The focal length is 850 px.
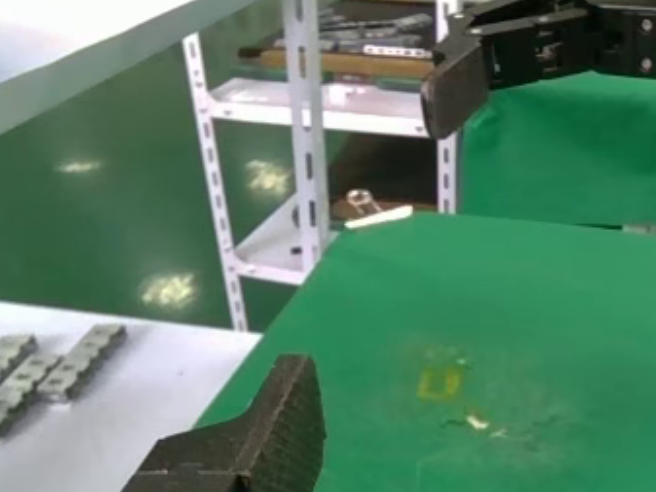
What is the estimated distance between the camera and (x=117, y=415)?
32.92 inches

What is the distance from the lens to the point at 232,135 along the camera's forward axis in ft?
10.866

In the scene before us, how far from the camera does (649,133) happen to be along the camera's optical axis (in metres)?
1.295

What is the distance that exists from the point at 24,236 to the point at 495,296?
7.479 ft

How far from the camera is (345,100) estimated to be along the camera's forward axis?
1662 mm

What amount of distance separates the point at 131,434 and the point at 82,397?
8.0 cm

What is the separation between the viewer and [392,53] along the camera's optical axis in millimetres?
1690

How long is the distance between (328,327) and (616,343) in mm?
243

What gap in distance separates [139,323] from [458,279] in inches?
14.51

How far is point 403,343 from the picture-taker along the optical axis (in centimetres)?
70.2

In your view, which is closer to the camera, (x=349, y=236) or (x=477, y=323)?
(x=477, y=323)

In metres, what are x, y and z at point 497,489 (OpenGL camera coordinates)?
(0.112, -0.162, -0.546)

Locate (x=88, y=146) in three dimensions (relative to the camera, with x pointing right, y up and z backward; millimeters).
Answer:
(-821, 344, -3355)

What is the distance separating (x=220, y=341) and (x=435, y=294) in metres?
0.267

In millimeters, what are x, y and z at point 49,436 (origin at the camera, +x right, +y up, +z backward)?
(-240, -172, -816)

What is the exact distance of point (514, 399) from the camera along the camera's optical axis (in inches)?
24.61

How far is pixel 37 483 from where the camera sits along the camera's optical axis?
0.762 metres

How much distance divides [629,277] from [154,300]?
182.2cm

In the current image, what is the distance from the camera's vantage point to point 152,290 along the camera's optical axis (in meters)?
2.481
